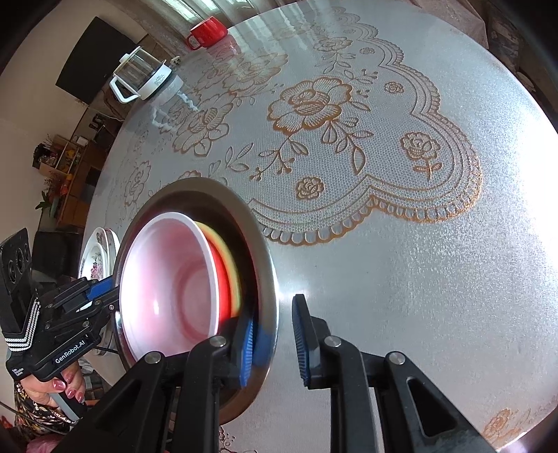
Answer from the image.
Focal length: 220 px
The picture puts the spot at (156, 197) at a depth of 6.0 inches.
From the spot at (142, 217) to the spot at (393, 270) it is 7.7 inches.
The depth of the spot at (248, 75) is 9.7 inches.
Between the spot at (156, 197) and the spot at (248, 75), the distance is 9.6 inches.
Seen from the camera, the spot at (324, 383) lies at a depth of 2.6 inches.
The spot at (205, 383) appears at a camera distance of 2.1 inches.
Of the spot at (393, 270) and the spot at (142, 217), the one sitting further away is the spot at (142, 217).
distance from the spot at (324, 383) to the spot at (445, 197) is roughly 5.4 inches
